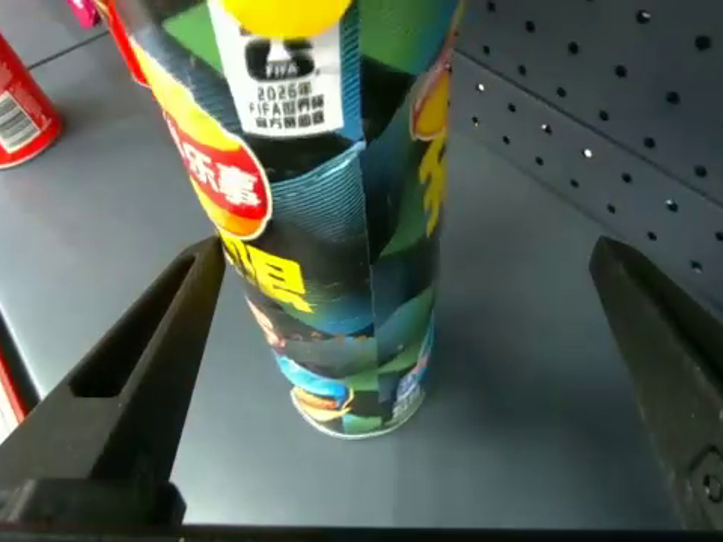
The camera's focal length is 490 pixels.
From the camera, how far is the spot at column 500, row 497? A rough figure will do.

0.21 meters.

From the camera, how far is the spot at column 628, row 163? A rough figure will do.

0.24 meters.

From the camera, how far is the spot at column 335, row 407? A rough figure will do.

0.19 meters.

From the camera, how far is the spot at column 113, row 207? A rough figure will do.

0.31 meters.

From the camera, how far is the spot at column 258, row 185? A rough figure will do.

0.09 meters.

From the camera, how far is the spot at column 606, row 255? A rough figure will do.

0.12 meters.

